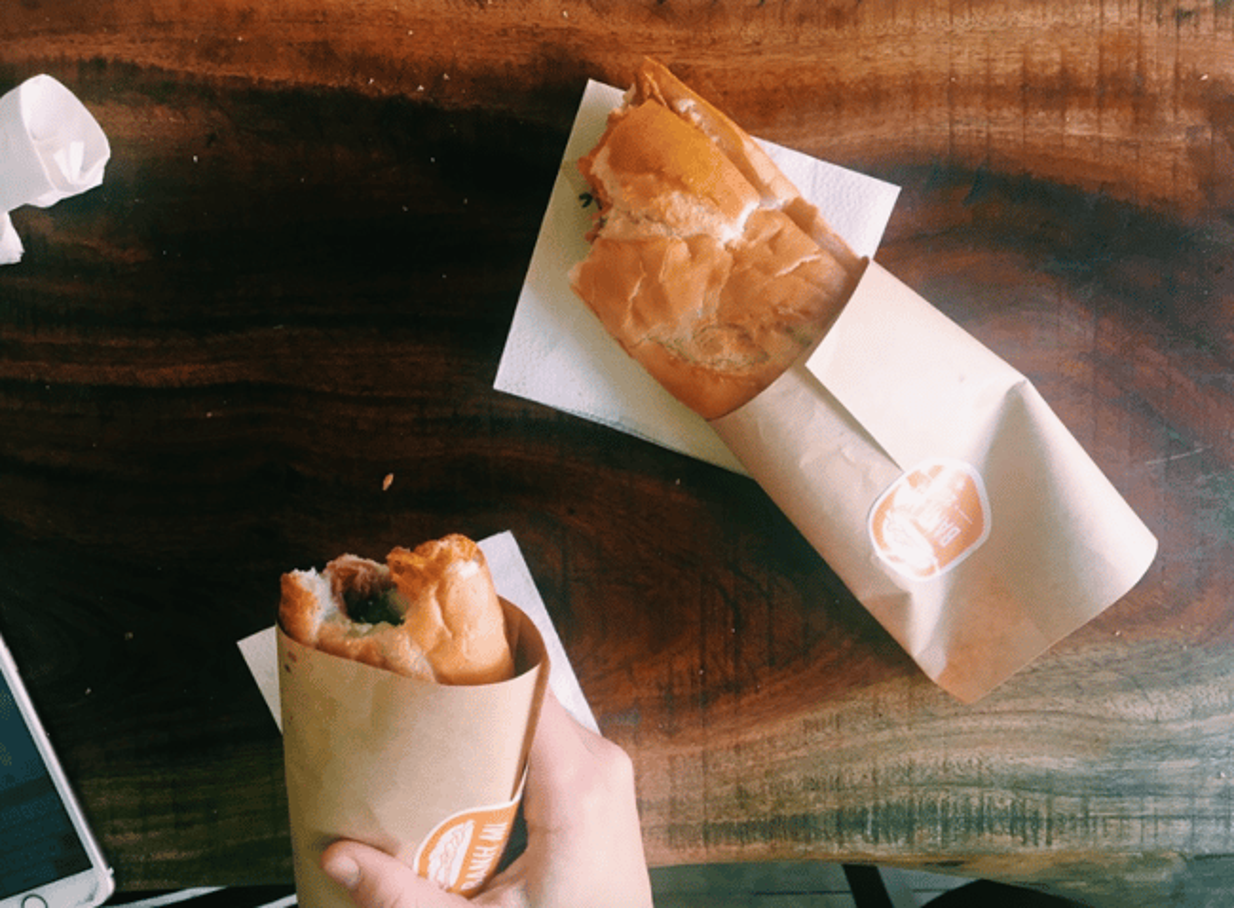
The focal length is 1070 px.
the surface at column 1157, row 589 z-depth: 47 cm.
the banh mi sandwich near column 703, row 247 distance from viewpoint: 40 cm.
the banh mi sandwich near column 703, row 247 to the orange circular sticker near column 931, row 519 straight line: 14 cm.
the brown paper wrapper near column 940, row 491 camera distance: 42 cm.
